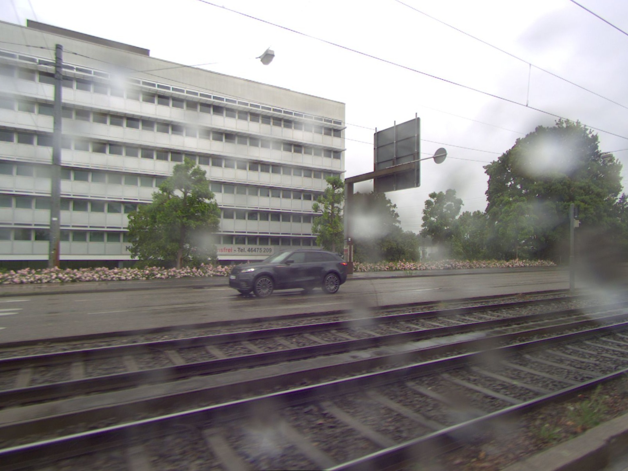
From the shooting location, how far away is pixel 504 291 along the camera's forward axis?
13.8 meters

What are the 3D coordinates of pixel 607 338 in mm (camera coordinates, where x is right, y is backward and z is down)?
(5744, -7834, 1938)

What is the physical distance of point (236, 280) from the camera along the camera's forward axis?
13771mm

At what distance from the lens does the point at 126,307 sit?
1046cm

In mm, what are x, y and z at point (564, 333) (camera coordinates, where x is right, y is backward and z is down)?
(4869, -7746, 1833)

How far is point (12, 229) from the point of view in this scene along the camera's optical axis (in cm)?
4051

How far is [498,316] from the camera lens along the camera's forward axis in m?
9.15

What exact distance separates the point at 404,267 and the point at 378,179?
6.00 meters

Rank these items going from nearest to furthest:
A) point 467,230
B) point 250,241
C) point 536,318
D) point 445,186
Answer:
point 536,318 < point 445,186 < point 250,241 < point 467,230

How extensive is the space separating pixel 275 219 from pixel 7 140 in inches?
1300

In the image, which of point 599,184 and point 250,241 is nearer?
point 599,184

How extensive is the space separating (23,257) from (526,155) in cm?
6117

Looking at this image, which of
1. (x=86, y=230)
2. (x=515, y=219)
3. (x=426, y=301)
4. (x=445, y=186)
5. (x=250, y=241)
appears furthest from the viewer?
(x=250, y=241)

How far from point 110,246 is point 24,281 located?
3037 cm

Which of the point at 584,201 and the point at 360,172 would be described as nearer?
the point at 360,172

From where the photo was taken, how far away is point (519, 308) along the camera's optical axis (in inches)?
440

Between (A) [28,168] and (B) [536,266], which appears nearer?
(B) [536,266]

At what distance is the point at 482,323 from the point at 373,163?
15.5 meters

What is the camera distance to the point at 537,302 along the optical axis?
40.8ft

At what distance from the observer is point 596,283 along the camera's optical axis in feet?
57.6

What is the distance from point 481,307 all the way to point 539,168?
4530cm

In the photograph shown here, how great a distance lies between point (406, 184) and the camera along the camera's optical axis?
830 inches

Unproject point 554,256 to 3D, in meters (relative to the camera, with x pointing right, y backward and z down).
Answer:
(29.04, -48.05, 2.51)
